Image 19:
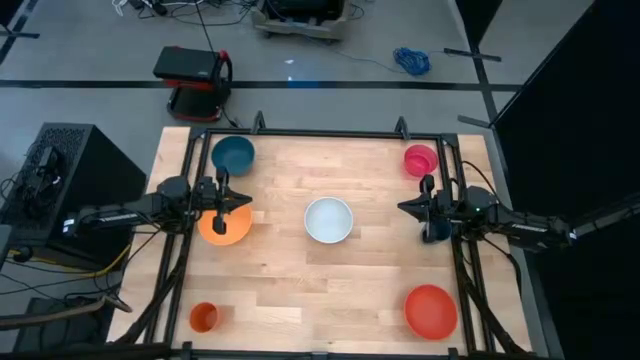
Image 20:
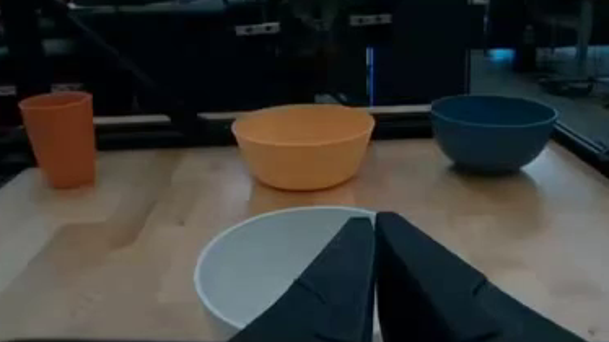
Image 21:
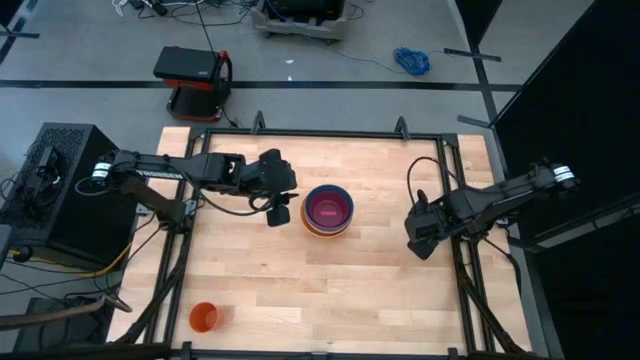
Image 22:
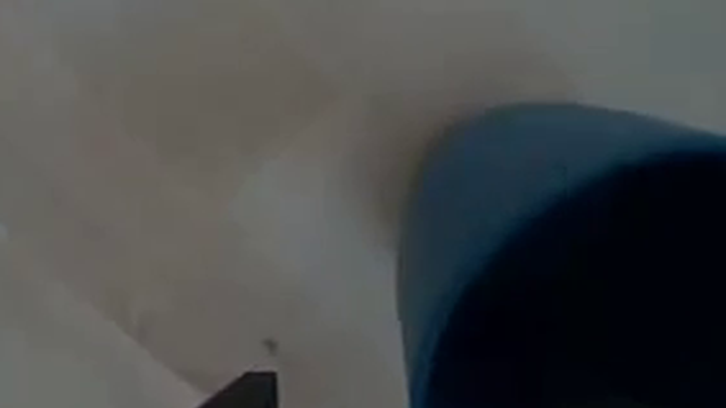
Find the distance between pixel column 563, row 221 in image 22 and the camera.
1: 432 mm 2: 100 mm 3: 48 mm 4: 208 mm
4: 208 mm
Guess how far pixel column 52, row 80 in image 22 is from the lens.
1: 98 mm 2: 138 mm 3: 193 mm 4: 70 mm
3: 193 mm
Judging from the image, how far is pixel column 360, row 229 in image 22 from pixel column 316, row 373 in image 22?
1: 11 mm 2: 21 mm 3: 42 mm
3: 42 mm
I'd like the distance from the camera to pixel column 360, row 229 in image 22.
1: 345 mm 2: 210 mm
2: 210 mm
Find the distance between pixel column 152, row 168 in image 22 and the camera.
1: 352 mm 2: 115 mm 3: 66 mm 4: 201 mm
4: 201 mm
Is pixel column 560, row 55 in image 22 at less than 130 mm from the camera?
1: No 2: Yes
1: No
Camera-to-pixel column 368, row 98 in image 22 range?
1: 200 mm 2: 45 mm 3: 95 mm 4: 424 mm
1: 200 mm
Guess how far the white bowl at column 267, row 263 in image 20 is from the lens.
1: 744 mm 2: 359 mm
2: 359 mm
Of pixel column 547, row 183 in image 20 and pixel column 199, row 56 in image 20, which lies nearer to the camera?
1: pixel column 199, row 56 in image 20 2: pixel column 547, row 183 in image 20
2: pixel column 547, row 183 in image 20
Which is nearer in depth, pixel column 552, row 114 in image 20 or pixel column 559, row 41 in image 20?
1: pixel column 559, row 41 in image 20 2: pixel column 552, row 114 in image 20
2: pixel column 552, row 114 in image 20
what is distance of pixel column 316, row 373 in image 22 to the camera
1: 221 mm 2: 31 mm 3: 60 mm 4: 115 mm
1: 221 mm
